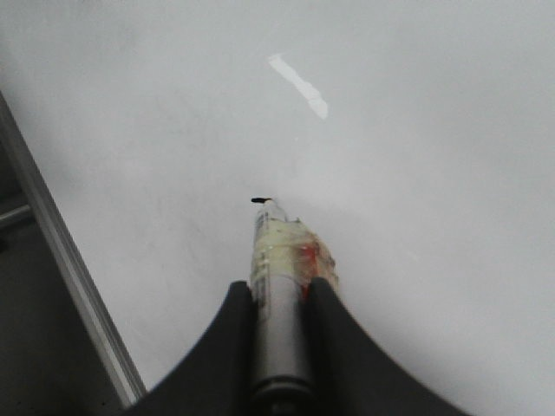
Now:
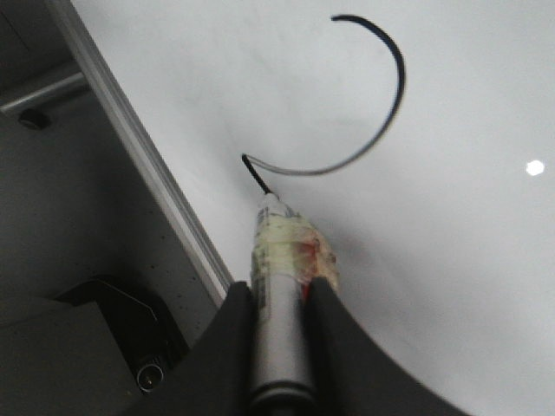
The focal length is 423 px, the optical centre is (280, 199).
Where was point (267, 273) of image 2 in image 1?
moved
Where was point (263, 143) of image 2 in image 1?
[196, 294]
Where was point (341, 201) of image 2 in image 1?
hidden
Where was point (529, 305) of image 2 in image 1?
out of view
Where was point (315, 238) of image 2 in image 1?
moved
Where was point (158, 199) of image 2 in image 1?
[99, 346]
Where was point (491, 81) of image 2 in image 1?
[367, 251]
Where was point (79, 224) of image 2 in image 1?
[25, 356]
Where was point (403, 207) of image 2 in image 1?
hidden
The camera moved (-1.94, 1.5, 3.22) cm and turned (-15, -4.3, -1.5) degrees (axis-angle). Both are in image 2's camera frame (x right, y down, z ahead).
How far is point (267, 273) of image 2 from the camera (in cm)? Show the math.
Match in image 1: it moved, so can't triangulate
Estimated depth: about 12.0 cm
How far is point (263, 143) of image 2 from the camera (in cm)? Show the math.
Match in image 1: (196, 294)
Lens distortion: small
With the camera's turn undone = (196, 294) rotated by (15, 4.3, 1.5) degrees = (229, 179)
Shift in y = 179 - 143 = 36 px
Pixels from centre = 179 - 199 = -20 px
Depth = (focal length * move down - pixels from centre * move ahead) / shift = (423 * 1.5 - (-20) * 3.22) / 36 = (634.5 - (-64.4)) / 36 = 698.9 / 36 = 19.4 cm
